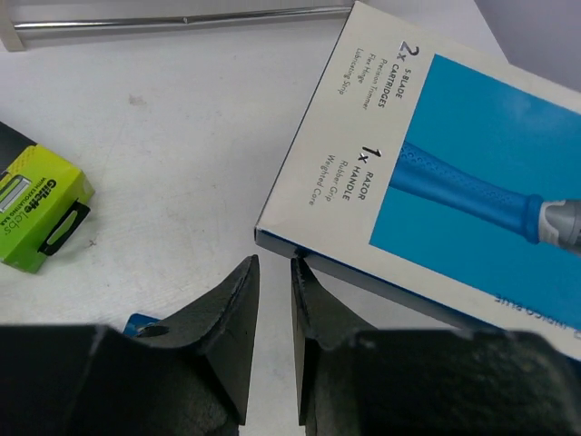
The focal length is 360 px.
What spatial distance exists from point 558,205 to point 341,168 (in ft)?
0.305

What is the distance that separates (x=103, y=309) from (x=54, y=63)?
0.279 meters

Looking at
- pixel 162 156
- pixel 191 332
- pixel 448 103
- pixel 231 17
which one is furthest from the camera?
pixel 231 17

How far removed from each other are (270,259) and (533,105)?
0.286 m

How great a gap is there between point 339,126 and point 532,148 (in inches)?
3.43

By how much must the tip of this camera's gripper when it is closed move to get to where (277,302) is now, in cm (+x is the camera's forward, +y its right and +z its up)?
(23.6, -0.7, -6.9)

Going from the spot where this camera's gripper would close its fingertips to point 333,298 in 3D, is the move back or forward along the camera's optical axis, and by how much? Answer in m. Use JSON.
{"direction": "back", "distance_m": 0.051}

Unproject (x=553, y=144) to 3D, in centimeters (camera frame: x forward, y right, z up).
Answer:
(15.8, 11.8, 3.4)

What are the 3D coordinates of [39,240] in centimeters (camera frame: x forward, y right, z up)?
(30.6, -21.6, -1.6)

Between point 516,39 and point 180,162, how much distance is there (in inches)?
25.84

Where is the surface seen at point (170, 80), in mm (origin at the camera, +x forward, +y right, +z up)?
(427, -143, 170)

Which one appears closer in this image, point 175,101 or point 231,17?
point 175,101

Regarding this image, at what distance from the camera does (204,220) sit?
38.9 cm

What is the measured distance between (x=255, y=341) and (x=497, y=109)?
300 millimetres

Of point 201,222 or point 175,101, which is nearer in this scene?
point 201,222

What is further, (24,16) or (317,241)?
(24,16)

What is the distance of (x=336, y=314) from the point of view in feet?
0.284

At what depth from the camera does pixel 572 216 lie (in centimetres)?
14.4

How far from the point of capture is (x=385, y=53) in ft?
0.535

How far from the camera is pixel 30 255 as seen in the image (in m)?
0.304

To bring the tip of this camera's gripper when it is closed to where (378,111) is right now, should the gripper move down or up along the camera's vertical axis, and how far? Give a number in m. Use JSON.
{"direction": "up", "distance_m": 0.065}

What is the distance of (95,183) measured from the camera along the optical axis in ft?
1.209

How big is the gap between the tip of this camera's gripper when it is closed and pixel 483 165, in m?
0.097

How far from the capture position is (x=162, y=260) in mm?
365

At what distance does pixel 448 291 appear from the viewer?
0.136 m

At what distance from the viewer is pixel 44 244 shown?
12.26 inches

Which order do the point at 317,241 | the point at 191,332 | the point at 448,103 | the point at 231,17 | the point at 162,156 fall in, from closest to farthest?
the point at 191,332
the point at 317,241
the point at 448,103
the point at 162,156
the point at 231,17
